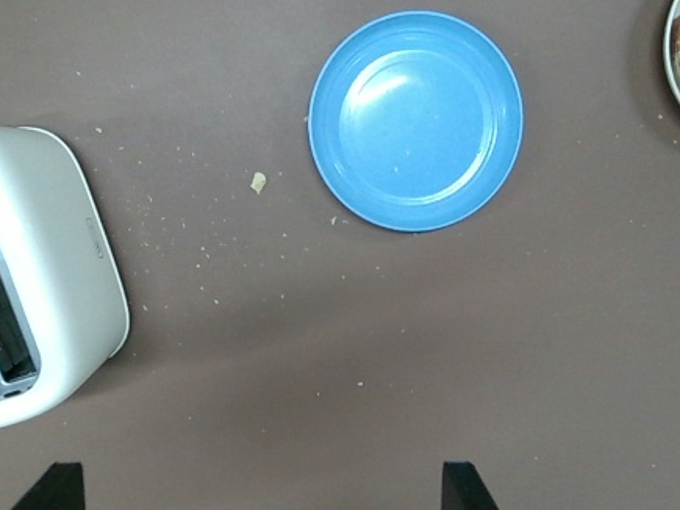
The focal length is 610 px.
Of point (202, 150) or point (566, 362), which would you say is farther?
point (566, 362)

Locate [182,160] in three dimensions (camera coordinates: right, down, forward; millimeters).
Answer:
(-150, -90, 567)

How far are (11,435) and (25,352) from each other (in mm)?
205

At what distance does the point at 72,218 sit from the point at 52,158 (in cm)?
5.5

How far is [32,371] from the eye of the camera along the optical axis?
43.6 cm

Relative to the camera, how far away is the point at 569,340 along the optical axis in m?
0.630

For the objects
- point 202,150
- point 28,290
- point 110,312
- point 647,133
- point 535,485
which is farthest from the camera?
point 535,485

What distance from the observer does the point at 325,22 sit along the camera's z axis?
560mm

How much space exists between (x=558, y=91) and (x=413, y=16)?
161 millimetres

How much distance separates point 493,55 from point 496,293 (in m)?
0.228

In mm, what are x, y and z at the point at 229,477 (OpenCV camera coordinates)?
(-115, 230, 621)

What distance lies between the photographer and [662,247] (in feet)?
2.044

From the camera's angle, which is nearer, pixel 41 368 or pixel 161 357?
pixel 41 368

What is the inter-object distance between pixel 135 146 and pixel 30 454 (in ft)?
1.087

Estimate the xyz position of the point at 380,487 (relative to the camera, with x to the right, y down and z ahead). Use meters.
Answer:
(0.042, 0.242, 0.637)

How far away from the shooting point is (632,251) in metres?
0.620

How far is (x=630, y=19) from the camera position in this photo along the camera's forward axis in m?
0.586

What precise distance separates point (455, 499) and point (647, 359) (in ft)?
1.914

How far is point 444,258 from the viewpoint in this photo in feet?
1.985

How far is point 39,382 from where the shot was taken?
16.70 inches

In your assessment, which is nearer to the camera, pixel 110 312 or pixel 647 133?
pixel 110 312

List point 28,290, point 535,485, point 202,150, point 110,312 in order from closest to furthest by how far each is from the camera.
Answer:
point 28,290, point 110,312, point 202,150, point 535,485

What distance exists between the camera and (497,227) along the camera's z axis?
23.81 inches
